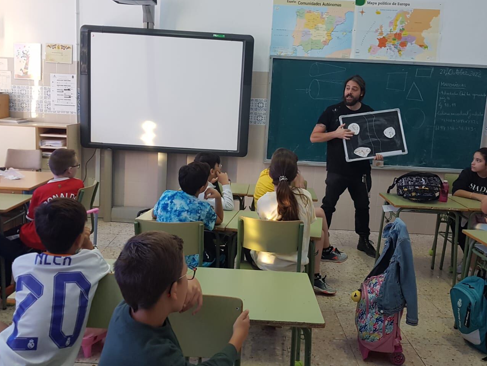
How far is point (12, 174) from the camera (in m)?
3.727
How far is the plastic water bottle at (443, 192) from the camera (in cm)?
368.8
